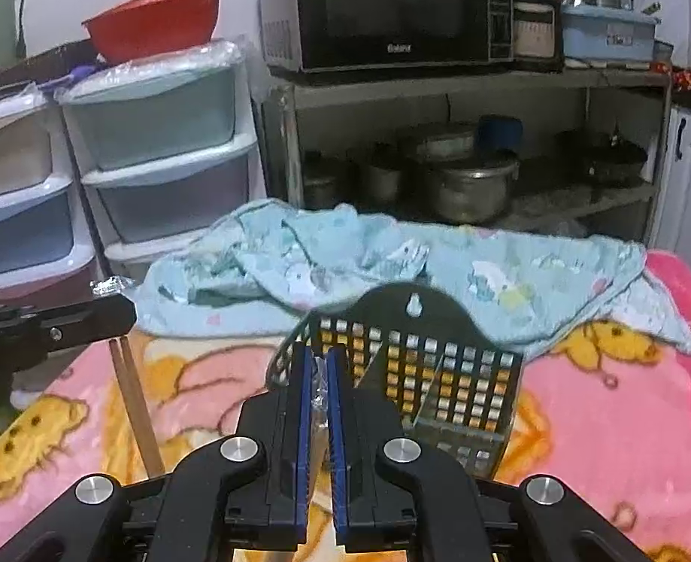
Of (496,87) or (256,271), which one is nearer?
(256,271)

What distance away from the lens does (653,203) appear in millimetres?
1244

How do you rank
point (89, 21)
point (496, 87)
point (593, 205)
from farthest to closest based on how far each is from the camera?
point (593, 205), point (496, 87), point (89, 21)

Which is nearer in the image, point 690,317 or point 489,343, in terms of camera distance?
point 489,343

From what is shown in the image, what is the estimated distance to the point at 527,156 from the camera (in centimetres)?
141.1

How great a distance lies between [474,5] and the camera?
29.82 inches

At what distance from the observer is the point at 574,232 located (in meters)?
1.15

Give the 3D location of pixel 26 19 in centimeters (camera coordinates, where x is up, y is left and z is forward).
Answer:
(60.4, 74.8, 76.3)

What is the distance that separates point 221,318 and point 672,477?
1.748ft

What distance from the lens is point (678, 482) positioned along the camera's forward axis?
30.7 centimetres

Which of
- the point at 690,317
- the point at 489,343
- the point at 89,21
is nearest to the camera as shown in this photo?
the point at 489,343

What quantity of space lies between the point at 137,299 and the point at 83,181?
1.067 feet

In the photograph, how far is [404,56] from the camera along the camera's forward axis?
777 mm

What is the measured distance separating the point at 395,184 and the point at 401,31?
1.388 ft

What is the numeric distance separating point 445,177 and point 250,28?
0.58 metres

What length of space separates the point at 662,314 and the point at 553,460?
0.29 m

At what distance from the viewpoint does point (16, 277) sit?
768 millimetres

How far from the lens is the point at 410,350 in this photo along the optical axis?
35.5cm

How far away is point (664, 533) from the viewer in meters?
0.27

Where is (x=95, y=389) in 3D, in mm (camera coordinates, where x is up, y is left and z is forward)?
(-129, 281, 462)

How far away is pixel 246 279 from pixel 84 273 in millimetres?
495

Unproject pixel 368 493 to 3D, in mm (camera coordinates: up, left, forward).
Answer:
(-37, -4, 75)
